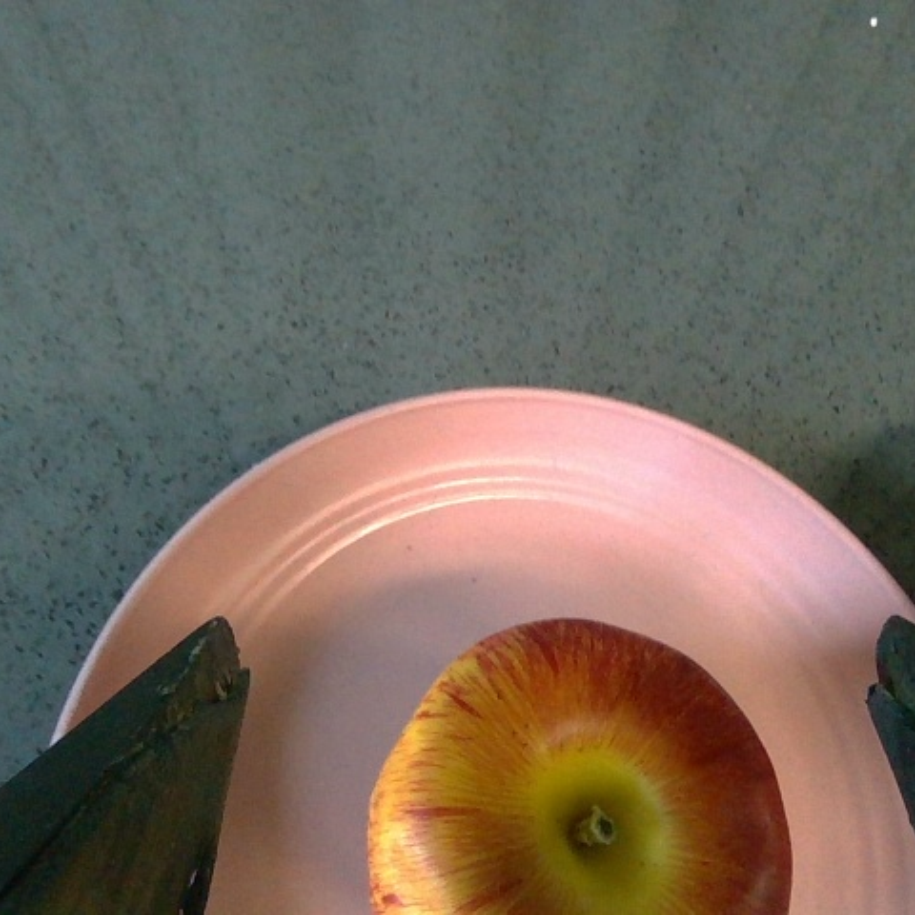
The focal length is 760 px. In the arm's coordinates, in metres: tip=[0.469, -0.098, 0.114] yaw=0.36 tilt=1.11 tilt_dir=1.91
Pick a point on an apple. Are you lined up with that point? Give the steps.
Apple: at (582, 780)
Where the gripper would land if lowered straight down: (518, 692)
Gap right in the image ≈ 0.010 m
Gap up in the image ≈ -0.013 m
Image right, in the arm's axes = (cos(yaw), sin(yaw)) = (cos(0.36), sin(0.36)) = (0.936, 0.352)
Image up, in the arm's axes = (-sin(yaw), cos(yaw)) = (-0.352, 0.936)
Move = gap right × image right + gap up × image up = 0.010 × (0.936, 0.352) + (-0.013) × (-0.352, 0.936) = (0.014, -0.009) m
Goal = tip + move = (0.469, -0.098) + (0.014, -0.009) = (0.483, -0.107) m
Distance to move = √(0.014² + (-0.009)²) = 0.017 m
Lined up (within 0.02 m)? 0.017 < 0.02, so yes
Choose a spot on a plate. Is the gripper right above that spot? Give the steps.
Plate: at (439, 517)
Where the gripper would land if lowered straight down: (518, 692)
Gap right in the image ≈ -0.013 m
Gap up in the image ≈ 0.064 m
Image right, in the arm's axes = (cos(yaw), sin(yaw)) = (cos(0.36), sin(0.36)) = (0.936, 0.352)
Image up, in the arm's axes = (-sin(yaw), cos(yaw)) = (-0.352, 0.936)
Move = gap right × image right + gap up × image up = -0.013 × (0.936, 0.352) + 0.064 × (-0.352, 0.936) = (-0.035, 0.055) m
Goal = tip + move = (0.469, -0.098) + (-0.035, 0.055) = (0.434, -0.043) m
Distance to move = √((-0.035)² + 0.055²) = 0.065 m
Lined up (within 0.02 m)? 0.065 ≥ 0.02, so no
